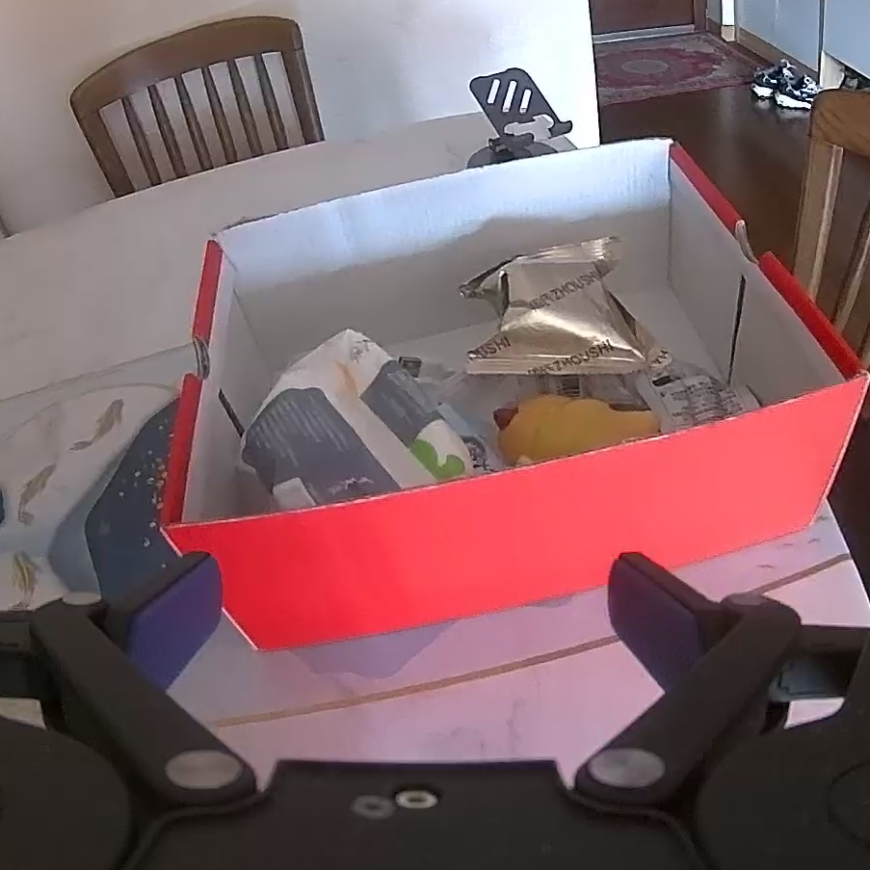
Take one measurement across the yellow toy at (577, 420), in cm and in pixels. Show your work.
Actual span ≈ 6.3 cm
Edges: (497, 437), (633, 409)
Span in the image = √((633 − 497)² + (437 − 409)²) = 139 px
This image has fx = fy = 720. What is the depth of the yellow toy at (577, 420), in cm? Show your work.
Depth = focal length × actual span ÷ span in the image = 720 × 6.3 ÷ 139 = 32.6 cm
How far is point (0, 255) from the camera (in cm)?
70.5
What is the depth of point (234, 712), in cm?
30.9
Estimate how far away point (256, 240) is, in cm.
40.3
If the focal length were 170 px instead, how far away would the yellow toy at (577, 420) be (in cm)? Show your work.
Depth = focal length × actual span ÷ span in the image = 170 × 6.3 ÷ 139 = 7.7 cm
